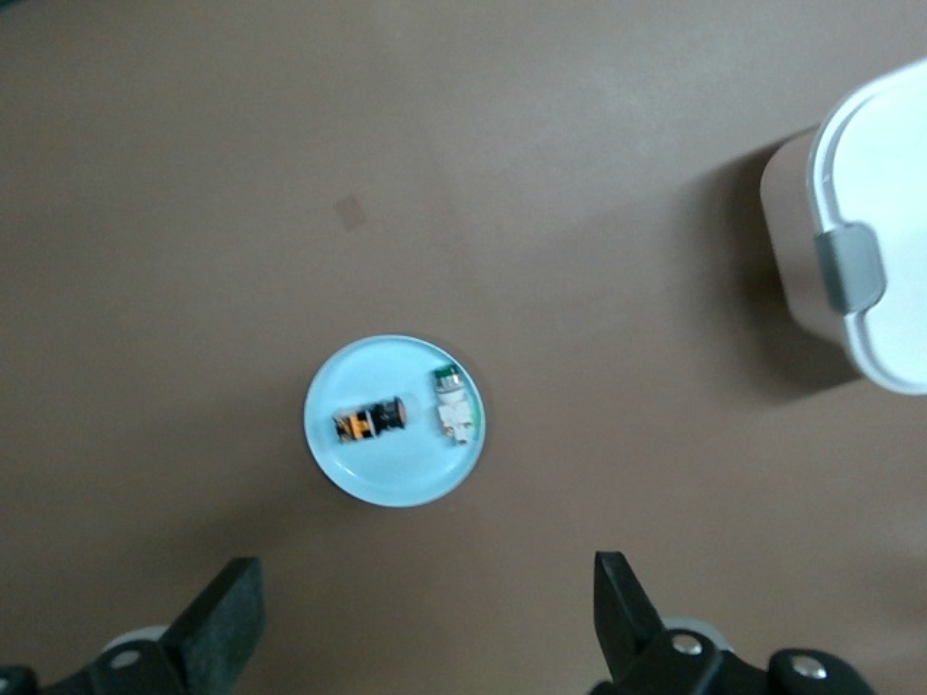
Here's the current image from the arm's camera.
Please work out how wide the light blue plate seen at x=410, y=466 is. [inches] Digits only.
7.4
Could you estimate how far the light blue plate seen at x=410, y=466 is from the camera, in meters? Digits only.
0.602
